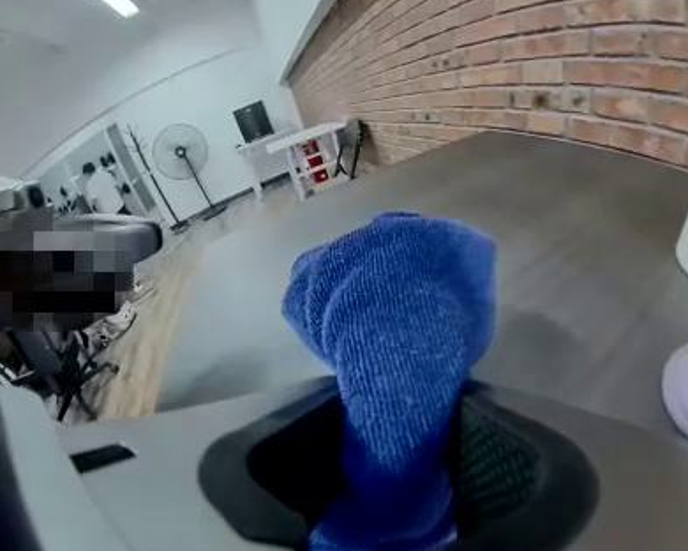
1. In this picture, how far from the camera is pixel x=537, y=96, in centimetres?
The camera is 41.4 cm from pixel x=537, y=96.
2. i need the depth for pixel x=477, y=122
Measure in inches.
25.1 in or so.
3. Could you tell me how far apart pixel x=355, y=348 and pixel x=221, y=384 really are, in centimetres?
It's about 21.5 cm.
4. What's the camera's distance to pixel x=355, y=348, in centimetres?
Depth: 8.6 cm.
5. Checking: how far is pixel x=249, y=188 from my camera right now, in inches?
157.9 in or so.
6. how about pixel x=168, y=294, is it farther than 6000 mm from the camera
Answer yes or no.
no
